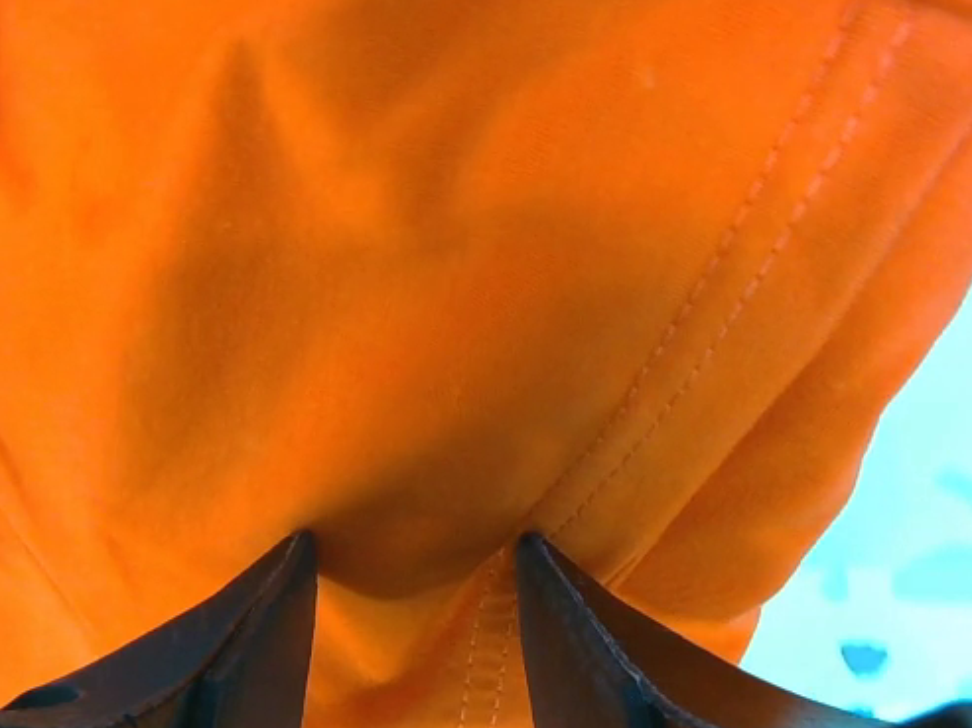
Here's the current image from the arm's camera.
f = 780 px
the orange cloth at x=369, y=235 distance (gripper tips):
6 centimetres.
